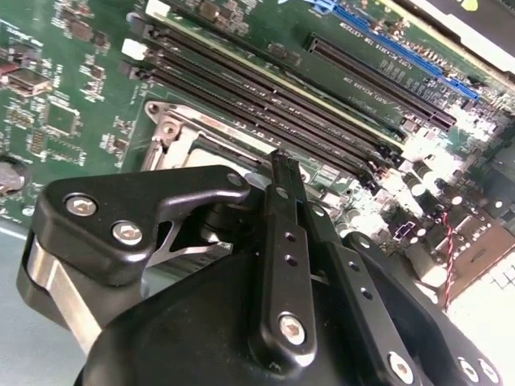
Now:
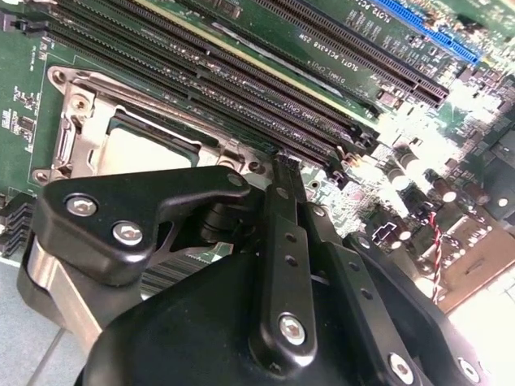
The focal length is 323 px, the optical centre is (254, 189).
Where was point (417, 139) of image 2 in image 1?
[431, 155]
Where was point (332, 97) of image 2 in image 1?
[367, 123]
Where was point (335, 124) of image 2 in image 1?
[368, 144]
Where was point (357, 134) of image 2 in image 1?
[385, 152]
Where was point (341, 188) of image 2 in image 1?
[373, 195]
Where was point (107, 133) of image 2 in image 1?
[188, 153]
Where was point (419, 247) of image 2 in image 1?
[432, 242]
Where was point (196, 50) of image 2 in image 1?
[265, 89]
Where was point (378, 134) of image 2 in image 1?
[401, 152]
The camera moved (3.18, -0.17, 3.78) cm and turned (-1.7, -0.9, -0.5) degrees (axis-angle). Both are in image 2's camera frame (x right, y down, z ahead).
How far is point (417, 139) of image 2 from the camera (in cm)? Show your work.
Same point in image 1: (431, 155)
Lens distortion: small
With the camera's turn undone = (431, 155) rotated by (1.7, 0.9, 0.5) degrees = (439, 147)
Parallax in x = 439 - 417 = 22 px
Pixels from centre = 439 - 254 = 185 px
Depth = (focal length * move right - pixels from centre * move ahead) / parallax = (323 * 3.18 - 185 * 3.78) / 22 = (1027.14 - 699.3) / 22 = 327.84 / 22 = 14.9 cm
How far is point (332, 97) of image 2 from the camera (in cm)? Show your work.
Same point in image 1: (367, 123)
Lens distortion: small
With the camera's turn undone = (367, 123) rotated by (1.7, 0.9, 0.5) degrees = (374, 114)
Parallax in x = 374 - 332 = 42 px
Pixels from centre = 374 - 254 = 120 px
Depth = (focal length * move right - pixels from centre * move ahead) / parallax = (323 * 3.18 - 120 * 3.78) / 42 = (1027.14 - 453.6) / 42 = 573.54 / 42 = 13.7 cm
